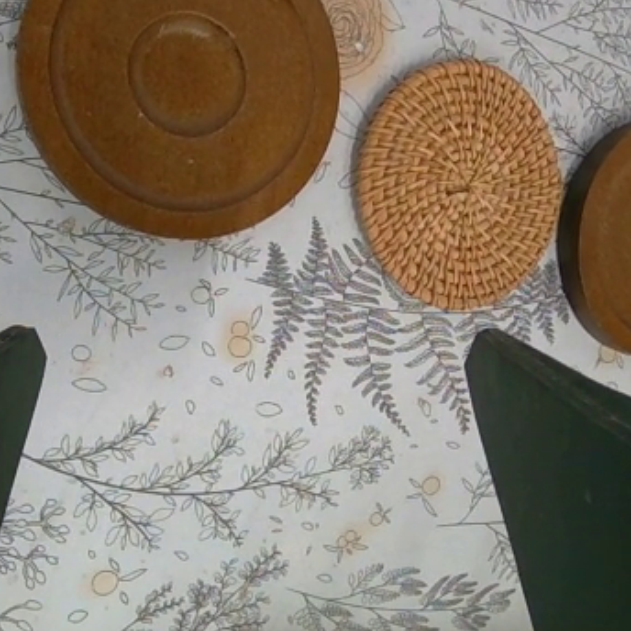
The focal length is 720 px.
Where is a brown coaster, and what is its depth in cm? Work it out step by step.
Position in the image: (178, 66)
Edges: (19, 70), (338, 70)
Apparent span = 338 - 19 = 319 px
True span ≈ 10.7 cm
Depth = focal length · true span / apparent span = 720 · 10.7 / 319 = 24.2 cm
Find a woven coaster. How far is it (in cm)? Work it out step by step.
Position in the image: (459, 186)
Edges: (429, 68), (488, 303)
Apparent span = √((488 - 429)² + (303 - 68)²) = 242 px
True span ≈ 9.7 cm
Depth = focal length · true span / apparent span = 720 · 9.7 / 242 = 28.9 cm
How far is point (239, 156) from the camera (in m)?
0.24
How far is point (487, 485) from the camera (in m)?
0.31
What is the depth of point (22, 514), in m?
0.23
